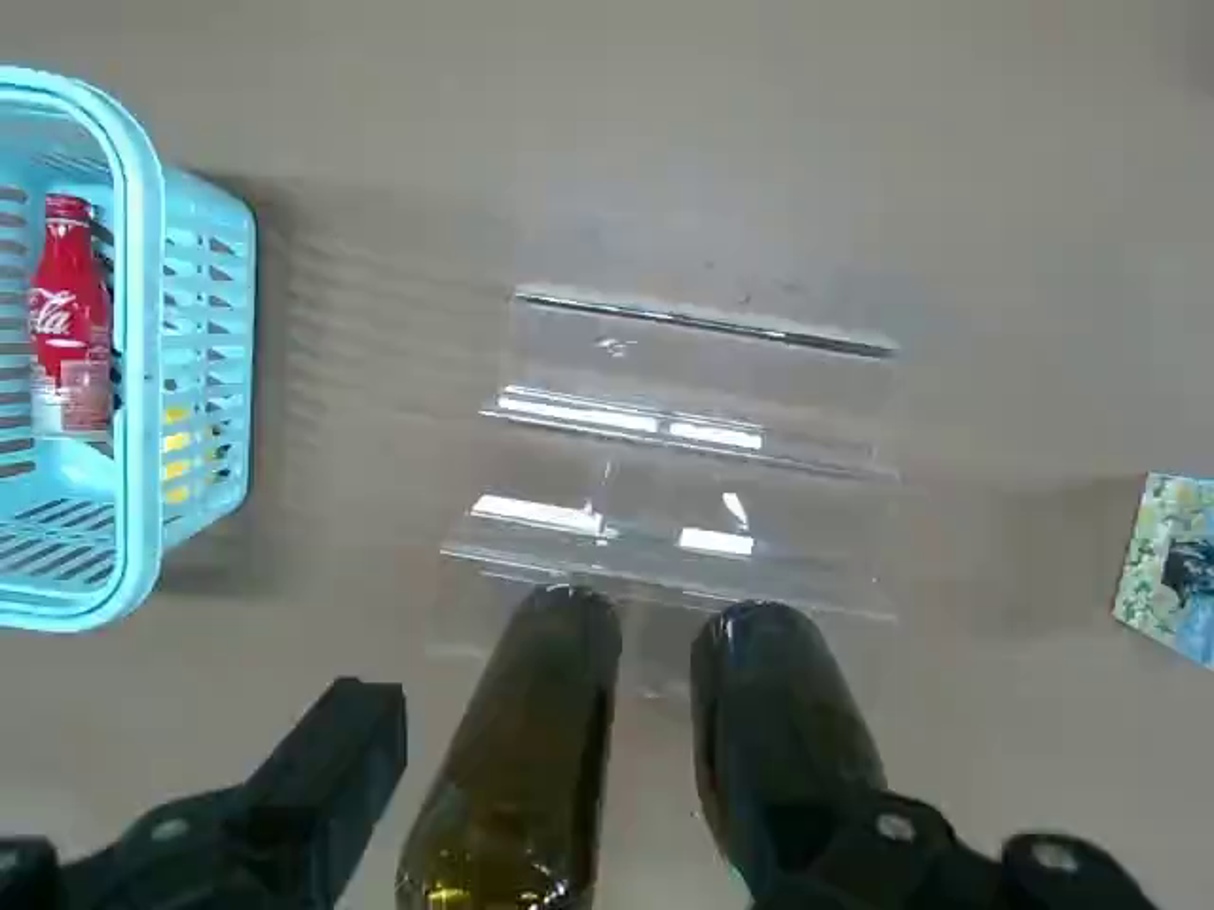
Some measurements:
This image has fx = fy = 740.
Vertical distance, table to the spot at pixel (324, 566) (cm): 0
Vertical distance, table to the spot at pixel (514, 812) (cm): 34
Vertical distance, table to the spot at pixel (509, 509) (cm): 0
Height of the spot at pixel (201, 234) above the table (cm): 8
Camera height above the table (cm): 58
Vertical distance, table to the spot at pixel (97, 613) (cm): 18
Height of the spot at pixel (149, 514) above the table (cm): 17
